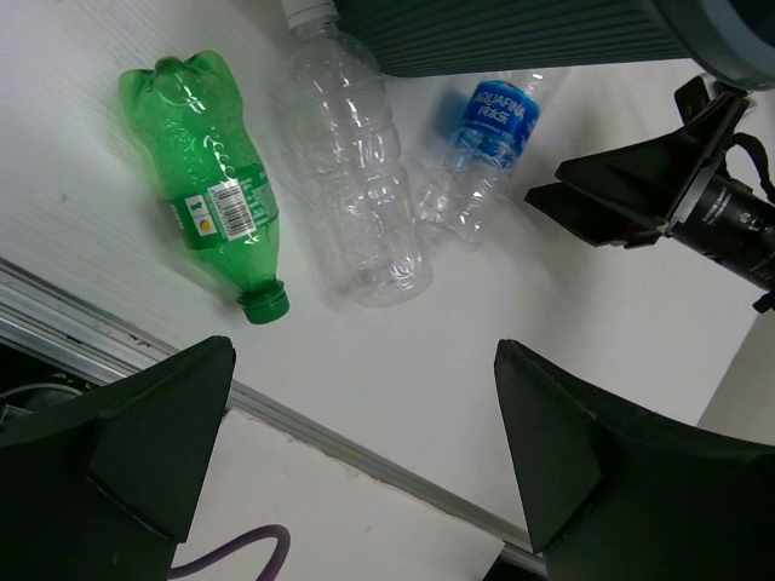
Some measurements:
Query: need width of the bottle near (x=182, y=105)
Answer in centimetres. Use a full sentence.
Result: The true width of the bottle near (x=182, y=105) is 5.7 cm.
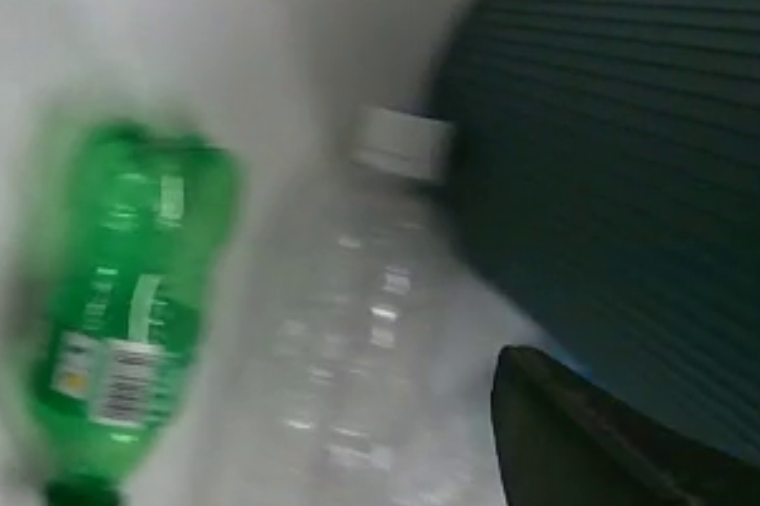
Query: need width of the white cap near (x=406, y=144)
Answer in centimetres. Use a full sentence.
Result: The true width of the white cap near (x=406, y=144) is 2.3 cm.
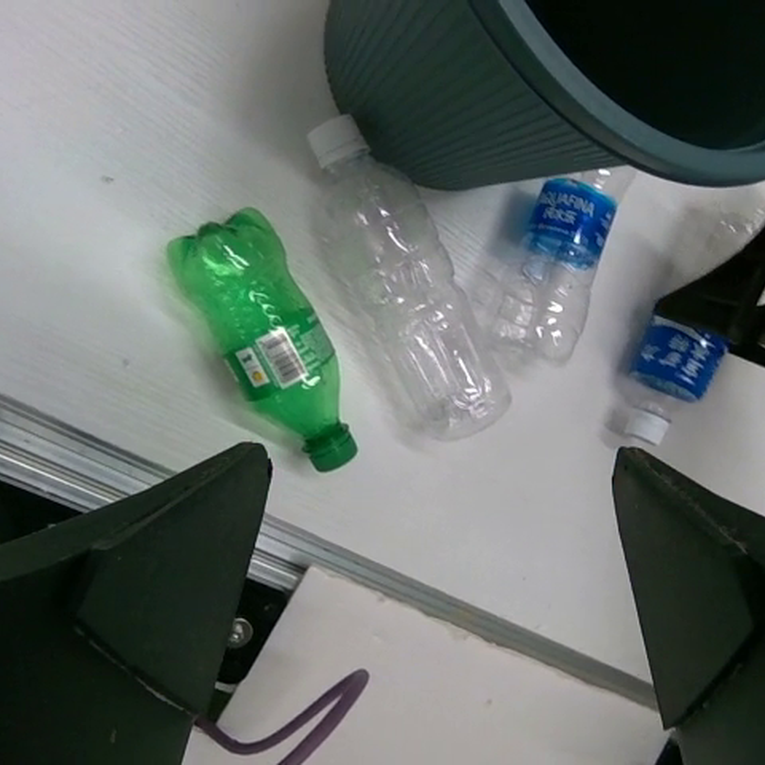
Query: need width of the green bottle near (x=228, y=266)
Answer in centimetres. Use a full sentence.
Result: The true width of the green bottle near (x=228, y=266) is 5.5 cm.
